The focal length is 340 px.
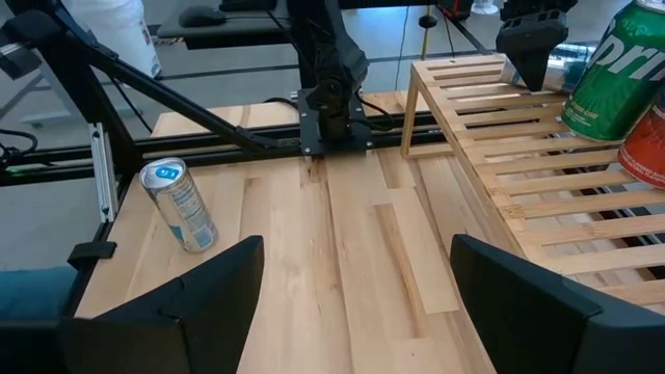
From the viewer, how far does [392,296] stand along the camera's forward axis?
410mm

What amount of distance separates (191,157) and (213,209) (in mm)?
126

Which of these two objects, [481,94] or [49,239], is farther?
[49,239]

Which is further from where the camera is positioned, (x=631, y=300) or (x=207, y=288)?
(x=631, y=300)

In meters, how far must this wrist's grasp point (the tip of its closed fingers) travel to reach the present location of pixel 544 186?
0.264

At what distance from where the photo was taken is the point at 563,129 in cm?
34.9

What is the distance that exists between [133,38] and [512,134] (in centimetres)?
262.0

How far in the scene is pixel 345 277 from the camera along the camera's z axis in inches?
16.94

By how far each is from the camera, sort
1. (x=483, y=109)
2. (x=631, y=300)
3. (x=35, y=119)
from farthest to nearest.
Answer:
(x=35, y=119)
(x=483, y=109)
(x=631, y=300)

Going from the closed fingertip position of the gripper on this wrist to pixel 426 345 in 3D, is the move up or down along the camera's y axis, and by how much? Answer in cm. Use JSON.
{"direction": "down", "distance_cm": 15.4}

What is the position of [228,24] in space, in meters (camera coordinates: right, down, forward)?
(-0.262, -0.427, 0.869)

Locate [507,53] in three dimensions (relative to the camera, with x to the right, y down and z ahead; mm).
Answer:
(181, -137, 338)

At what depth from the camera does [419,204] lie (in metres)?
0.510

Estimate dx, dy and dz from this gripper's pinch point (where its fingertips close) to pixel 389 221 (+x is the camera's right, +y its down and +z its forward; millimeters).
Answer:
(77, 29, 380)

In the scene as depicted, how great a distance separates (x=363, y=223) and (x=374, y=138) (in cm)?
17.8

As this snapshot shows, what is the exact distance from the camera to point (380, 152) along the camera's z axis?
1.952ft

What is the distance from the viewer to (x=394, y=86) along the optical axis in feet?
7.522

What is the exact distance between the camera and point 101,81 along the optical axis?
519mm

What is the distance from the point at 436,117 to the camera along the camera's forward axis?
0.398m

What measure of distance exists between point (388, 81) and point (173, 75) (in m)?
1.621

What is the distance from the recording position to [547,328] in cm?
6.6

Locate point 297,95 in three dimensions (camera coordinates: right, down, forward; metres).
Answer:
(-0.065, -0.195, 0.701)

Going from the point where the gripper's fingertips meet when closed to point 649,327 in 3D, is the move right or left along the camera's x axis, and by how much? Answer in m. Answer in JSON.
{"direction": "right", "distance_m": 0.035}

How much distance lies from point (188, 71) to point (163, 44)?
627 mm

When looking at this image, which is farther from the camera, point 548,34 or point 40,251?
point 40,251

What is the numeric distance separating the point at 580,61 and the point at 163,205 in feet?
1.625

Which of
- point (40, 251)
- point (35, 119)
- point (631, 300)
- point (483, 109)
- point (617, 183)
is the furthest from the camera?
point (35, 119)
